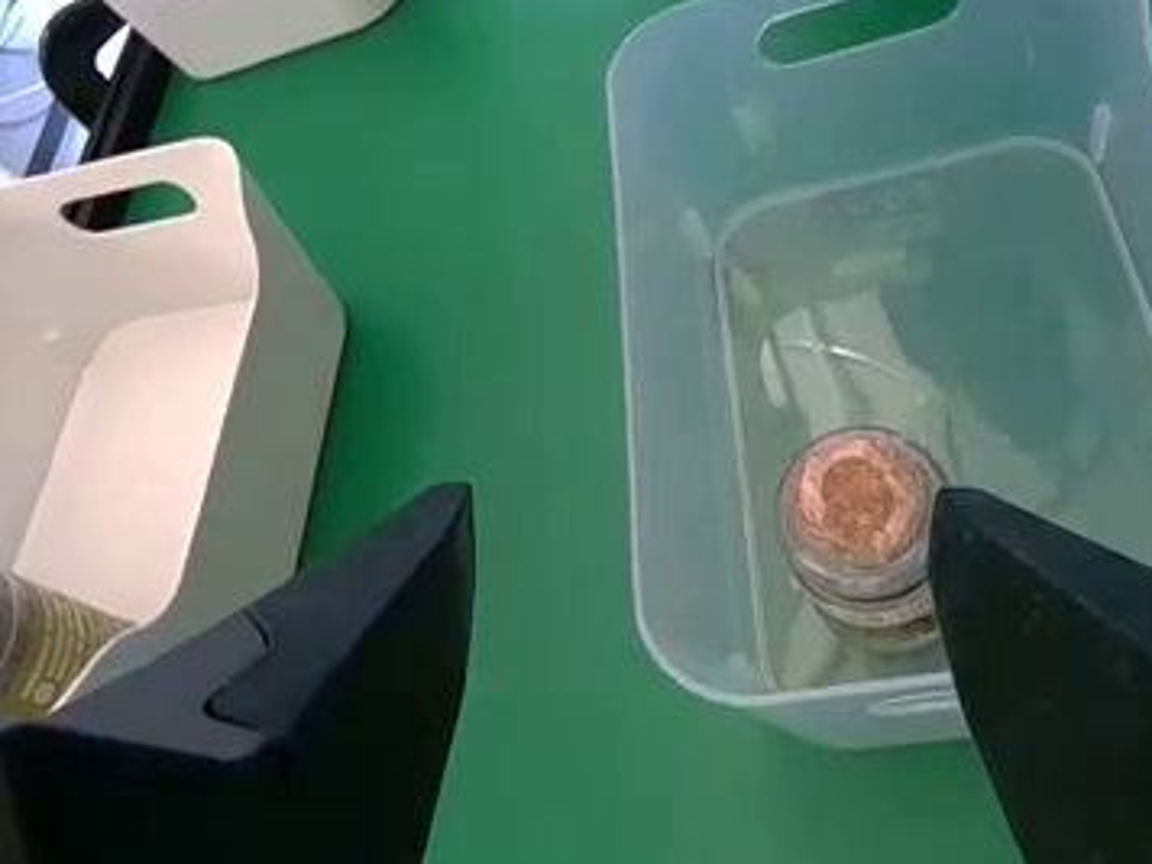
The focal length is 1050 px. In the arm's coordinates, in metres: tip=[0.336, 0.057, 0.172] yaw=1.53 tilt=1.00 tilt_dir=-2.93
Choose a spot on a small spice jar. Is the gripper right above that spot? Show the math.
Small spice jar: at (862, 487)
Where the gripper would land: (898, 836)
Offset right in the image ≈ 0.011 m, after correcting for the viewing angle (in raw pixels, the point is left of the landing spot)
Offset up in the image ≈ 0.060 m
Image right, in the arm's axes = (cos(yaw), sin(yaw)) = (cos(1.53), sin(1.53)) = (0.041, 0.999)
Image up, in the arm's axes = (-sin(yaw), cos(yaw)) = (-0.999, 0.041)
Move = offset right × image right + offset up × image up = 0.011 × (0.041, 0.999) + 0.060 × (-0.999, 0.041) = (-0.059, 0.013) m
New position = tip + move = (0.336, 0.057) + (-0.059, 0.013) = (0.277, 0.070) m
Distance to move = √((-0.059)² + 0.013²) = 0.060 m
Lined up (within 0.02 m)? 0.060 ≥ 0.02, so no
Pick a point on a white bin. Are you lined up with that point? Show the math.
White bin: at (76, 428)
Where the gripper would land: (898, 836)
Offset right in the image ≈ -0.290 m
Offset up in the image ≈ 0.163 m
Image right, in the arm's axes = (cos(yaw), sin(yaw)) = (cos(1.53), sin(1.53)) = (0.041, 0.999)
Image up, in the arm's axes = (-sin(yaw), cos(yaw)) = (-0.999, 0.041)
Move = offset right × image right + offset up × image up = -0.290 × (0.041, 0.999) + 0.163 × (-0.999, 0.041) = (-0.175, -0.283) m
New position = tip + move = (0.336, 0.057) + (-0.175, -0.283) = (0.161, -0.226) m
Distance to move = √((-0.175)² + (-0.283)²) = 0.333 m
Lined up (within 0.02 m)? 0.333 ≥ 0.02, so no
